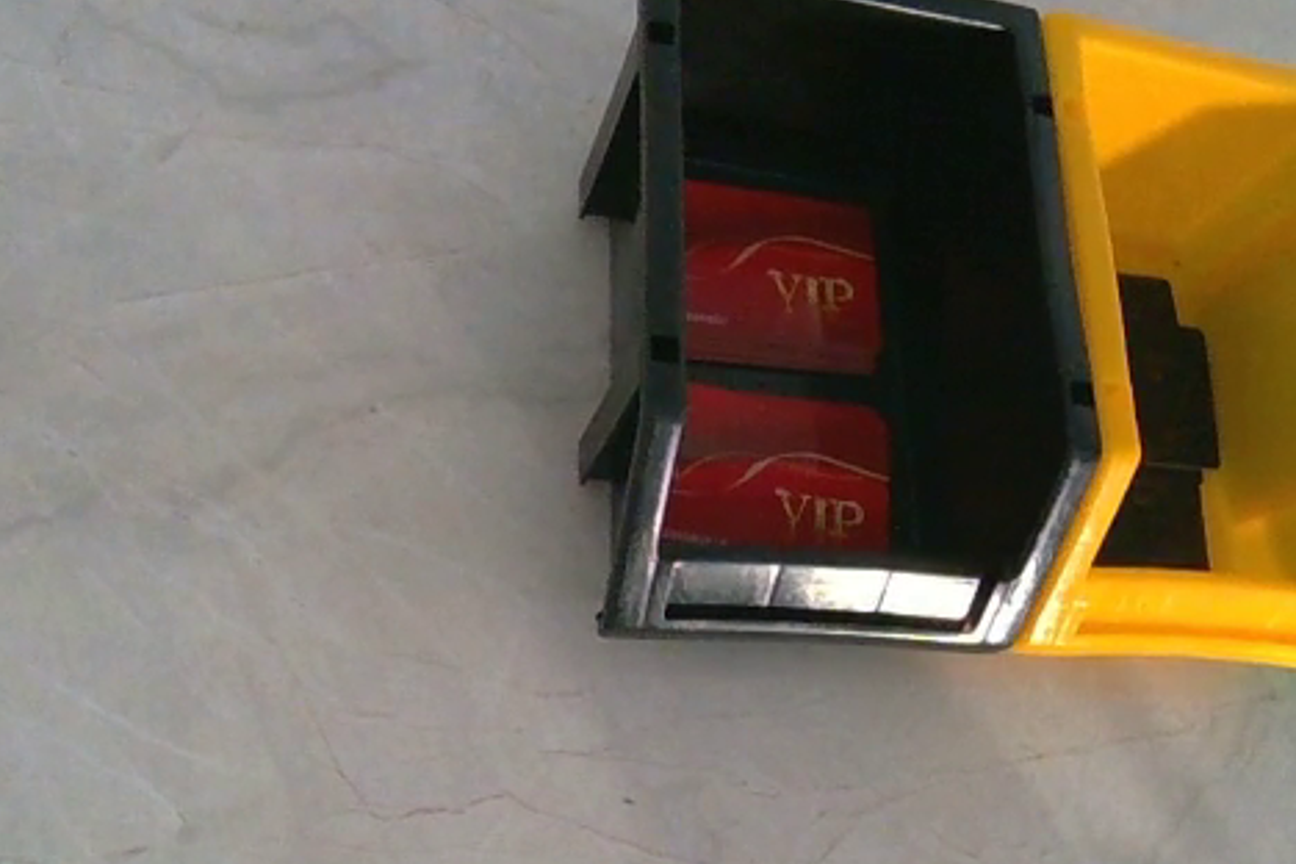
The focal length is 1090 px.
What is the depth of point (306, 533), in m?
0.299
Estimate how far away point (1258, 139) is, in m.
0.351
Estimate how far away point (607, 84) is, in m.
0.364
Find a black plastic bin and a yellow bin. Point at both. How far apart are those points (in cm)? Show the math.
Black plastic bin: at (887, 103), depth ≈ 33.5 cm
Yellow bin: at (1225, 175), depth ≈ 36.5 cm
Difference across the image ≈ 12.3 cm
Depth difference = 36.5 − 33.5 = 3.0 cm
Distance = √(difference across the image² + depth difference²) = √(12.3² + 3.0²) = 12.7 cm
